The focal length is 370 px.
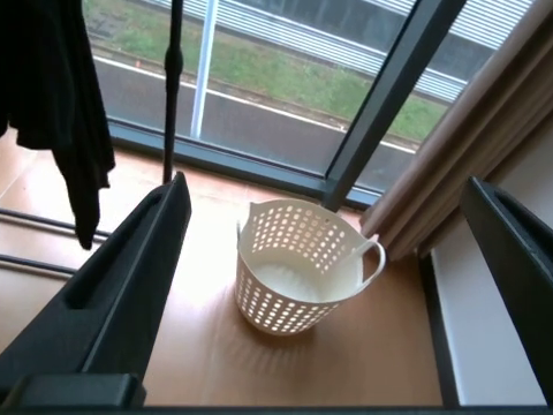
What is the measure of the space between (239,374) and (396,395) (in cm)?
58.2

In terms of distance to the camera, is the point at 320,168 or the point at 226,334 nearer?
the point at 226,334

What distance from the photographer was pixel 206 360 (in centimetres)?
120.6

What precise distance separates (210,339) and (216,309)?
0.11m

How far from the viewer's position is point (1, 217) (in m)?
1.31

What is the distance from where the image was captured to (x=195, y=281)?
1351mm

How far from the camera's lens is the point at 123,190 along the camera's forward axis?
150.2cm

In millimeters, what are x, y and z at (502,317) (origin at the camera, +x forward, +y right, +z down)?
(1136, 722, 352)

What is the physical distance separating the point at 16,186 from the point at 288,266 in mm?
1045

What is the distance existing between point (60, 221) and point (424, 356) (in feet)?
4.77

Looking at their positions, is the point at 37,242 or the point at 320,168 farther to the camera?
the point at 320,168

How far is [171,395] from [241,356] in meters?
0.24

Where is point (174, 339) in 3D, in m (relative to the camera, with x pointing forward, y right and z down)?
(1.215, -0.331, 0.429)

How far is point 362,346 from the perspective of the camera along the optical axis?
1.39 meters

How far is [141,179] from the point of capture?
1557mm

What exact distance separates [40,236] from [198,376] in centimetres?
71.7

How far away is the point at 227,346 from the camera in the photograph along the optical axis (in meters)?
1.25

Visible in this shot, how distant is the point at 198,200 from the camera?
5.132ft

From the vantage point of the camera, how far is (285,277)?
4.724 feet

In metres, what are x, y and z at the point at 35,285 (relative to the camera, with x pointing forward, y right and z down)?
(1.200, -0.762, 0.246)
